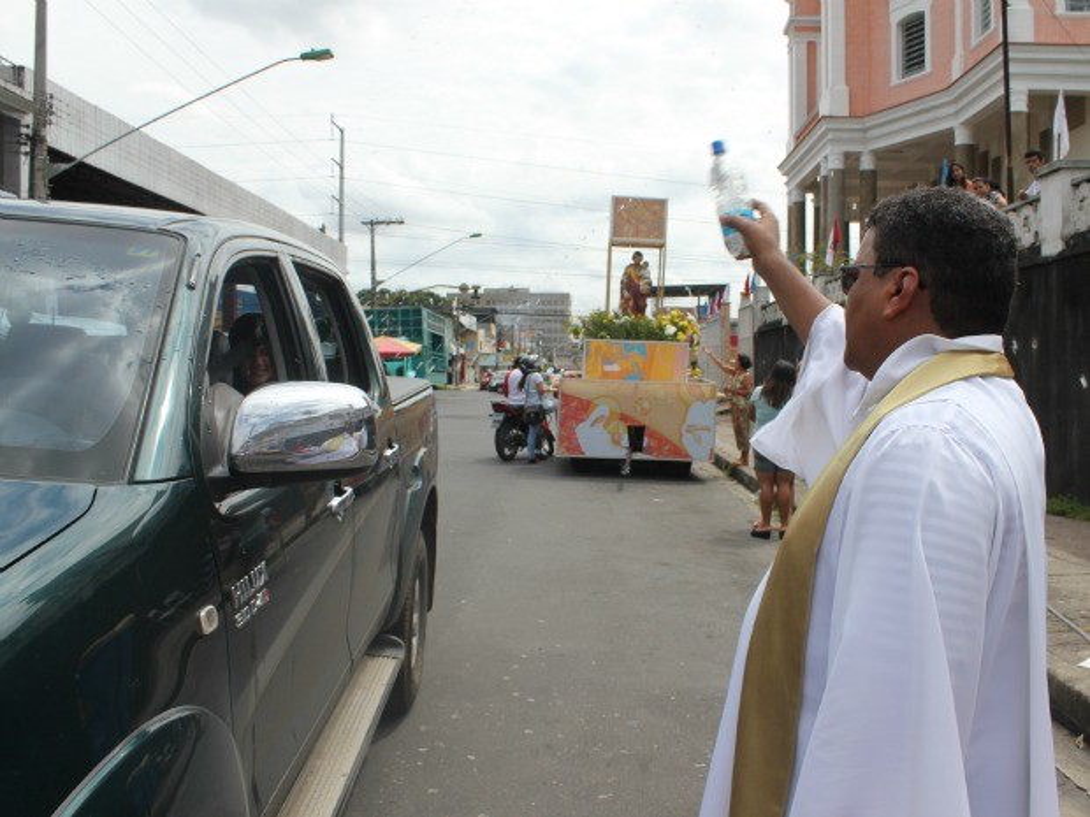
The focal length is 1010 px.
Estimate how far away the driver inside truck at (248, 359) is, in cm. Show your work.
Edges: (247, 313), (254, 390)
True size ≈ 23.4 cm
Size in the image = sqrt((254 - 247)^2 + (390 - 313)^2) = 77 px
Distance from the camera = focal length * true size / size in the image = 1010 * 23.4 / 77 = 306.9 cm
